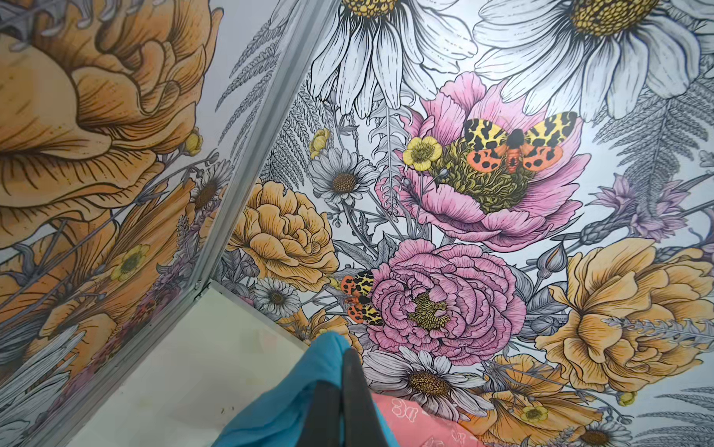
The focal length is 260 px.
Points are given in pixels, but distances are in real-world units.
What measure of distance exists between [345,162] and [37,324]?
442 millimetres

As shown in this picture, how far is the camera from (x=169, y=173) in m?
0.31

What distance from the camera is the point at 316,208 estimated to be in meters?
0.55

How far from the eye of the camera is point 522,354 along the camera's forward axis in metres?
0.61

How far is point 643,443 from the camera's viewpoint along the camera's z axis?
0.66m

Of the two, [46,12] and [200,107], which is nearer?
[46,12]

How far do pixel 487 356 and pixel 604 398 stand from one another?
0.838 ft

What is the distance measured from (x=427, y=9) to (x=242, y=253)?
1.930ft

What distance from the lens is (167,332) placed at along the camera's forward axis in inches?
21.13

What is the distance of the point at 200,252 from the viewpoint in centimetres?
60.2

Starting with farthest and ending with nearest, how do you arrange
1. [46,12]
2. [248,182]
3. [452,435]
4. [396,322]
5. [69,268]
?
[452,435] > [396,322] > [248,182] > [69,268] > [46,12]

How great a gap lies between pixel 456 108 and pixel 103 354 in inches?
28.36

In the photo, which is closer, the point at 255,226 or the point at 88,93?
the point at 88,93

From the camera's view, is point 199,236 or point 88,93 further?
point 199,236

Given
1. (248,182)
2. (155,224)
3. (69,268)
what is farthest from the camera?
(248,182)

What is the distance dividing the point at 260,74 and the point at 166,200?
0.695 feet

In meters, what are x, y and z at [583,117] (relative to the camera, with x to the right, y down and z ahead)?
(0.333, -0.147, 0.404)

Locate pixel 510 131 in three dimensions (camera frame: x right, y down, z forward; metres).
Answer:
(0.240, -0.137, 0.426)

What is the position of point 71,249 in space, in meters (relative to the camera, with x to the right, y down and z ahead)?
(-0.278, 0.023, 0.239)

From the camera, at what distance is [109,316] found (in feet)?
1.26

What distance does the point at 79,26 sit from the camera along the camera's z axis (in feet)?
0.47

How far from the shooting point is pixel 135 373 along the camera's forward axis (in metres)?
0.46

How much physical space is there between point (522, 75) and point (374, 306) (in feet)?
1.64
